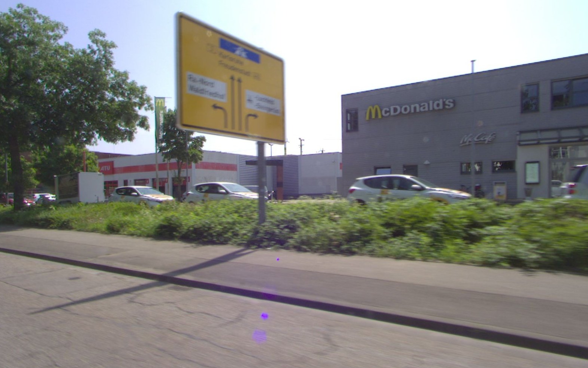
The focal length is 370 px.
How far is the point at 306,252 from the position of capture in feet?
27.8

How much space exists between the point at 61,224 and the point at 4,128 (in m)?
9.17

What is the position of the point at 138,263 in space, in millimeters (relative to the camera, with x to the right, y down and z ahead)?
(-3317, 1636, 7759)

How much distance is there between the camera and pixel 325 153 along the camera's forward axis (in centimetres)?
5783

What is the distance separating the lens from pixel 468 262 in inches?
267

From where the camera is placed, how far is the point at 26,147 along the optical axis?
2195 cm

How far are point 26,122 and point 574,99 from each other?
99.5 ft

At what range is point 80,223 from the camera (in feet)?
47.0

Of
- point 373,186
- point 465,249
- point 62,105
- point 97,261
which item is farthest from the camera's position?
point 62,105

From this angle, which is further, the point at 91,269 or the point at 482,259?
the point at 91,269

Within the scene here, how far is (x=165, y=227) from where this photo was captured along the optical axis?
37.6ft

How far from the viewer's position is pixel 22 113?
58.4ft

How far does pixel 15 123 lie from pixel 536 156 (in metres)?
28.8

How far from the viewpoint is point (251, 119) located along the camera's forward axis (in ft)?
30.2

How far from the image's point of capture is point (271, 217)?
10.3m

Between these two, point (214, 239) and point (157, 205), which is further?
point (157, 205)

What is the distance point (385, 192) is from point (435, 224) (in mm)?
3995

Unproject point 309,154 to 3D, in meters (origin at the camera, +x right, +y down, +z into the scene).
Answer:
(2.53, -4.49, 59.51)

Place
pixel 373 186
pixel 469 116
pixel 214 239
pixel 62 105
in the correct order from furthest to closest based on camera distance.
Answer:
pixel 469 116, pixel 62 105, pixel 373 186, pixel 214 239

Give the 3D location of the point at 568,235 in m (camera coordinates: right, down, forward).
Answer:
(4.80, 0.86, 6.50)

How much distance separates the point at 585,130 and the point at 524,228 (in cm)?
1724

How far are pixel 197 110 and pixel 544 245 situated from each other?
7066 millimetres

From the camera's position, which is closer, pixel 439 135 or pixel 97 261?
pixel 97 261
